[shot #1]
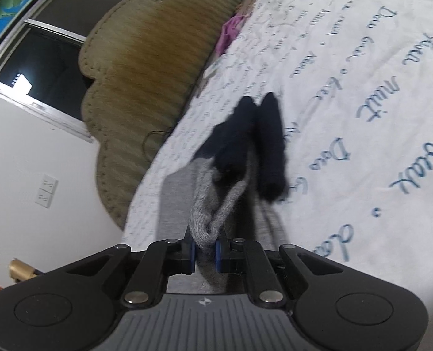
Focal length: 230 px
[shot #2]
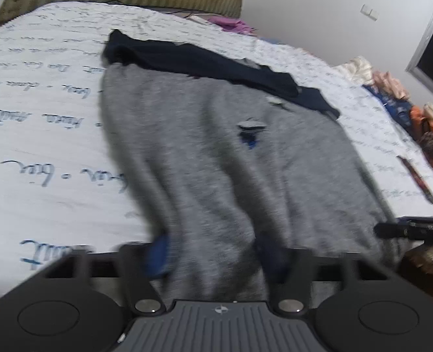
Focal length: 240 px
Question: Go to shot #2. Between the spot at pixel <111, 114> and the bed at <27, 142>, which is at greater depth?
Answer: spot at pixel <111, 114>

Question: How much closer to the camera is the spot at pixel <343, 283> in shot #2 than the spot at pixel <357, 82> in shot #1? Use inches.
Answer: 2.6

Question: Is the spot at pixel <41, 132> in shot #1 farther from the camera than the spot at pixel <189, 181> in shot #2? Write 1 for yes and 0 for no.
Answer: 1

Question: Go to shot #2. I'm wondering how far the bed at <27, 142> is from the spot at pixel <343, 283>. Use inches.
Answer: 8.8

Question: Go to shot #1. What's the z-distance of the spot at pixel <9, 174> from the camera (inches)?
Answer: 35.6

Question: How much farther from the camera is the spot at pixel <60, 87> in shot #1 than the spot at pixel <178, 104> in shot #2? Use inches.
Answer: 32.4

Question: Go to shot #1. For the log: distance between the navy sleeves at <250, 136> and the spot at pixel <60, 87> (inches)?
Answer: 55.5

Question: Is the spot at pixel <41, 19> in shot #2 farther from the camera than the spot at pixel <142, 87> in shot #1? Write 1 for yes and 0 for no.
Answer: 0

